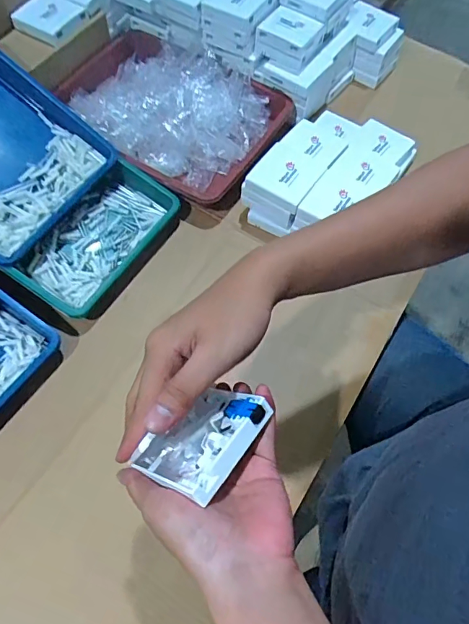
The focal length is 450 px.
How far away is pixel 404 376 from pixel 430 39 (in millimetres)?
2481

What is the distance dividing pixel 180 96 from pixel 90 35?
0.624 feet

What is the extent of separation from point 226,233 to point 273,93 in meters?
0.25

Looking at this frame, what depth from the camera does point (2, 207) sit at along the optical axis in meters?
0.60

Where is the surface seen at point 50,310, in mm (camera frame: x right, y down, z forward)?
(-242, -2, 596)

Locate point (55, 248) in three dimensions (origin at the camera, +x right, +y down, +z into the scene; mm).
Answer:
(-248, -87, 627)

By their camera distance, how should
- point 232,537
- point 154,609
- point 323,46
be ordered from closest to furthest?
point 232,537 → point 154,609 → point 323,46

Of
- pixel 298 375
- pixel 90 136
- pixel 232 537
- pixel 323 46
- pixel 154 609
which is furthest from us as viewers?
pixel 323 46

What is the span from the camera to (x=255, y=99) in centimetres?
73.8

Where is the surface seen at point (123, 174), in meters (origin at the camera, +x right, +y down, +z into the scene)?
(-0.168, -0.208, 0.684)

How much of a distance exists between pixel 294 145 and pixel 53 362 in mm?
453

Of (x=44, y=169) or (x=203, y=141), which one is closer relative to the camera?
(x=44, y=169)

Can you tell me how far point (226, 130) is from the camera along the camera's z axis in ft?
2.40

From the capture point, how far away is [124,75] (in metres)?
0.78

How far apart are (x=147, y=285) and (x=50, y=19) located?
0.44 meters

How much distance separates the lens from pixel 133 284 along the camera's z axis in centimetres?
64.9

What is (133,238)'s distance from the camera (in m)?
0.66

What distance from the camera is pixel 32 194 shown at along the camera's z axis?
625 millimetres

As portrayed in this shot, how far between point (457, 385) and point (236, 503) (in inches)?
14.84

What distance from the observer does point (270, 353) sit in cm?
60.1

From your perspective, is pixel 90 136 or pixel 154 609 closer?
pixel 154 609

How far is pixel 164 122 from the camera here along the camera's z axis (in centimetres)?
70.0

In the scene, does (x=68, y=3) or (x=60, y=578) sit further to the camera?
(x=68, y=3)
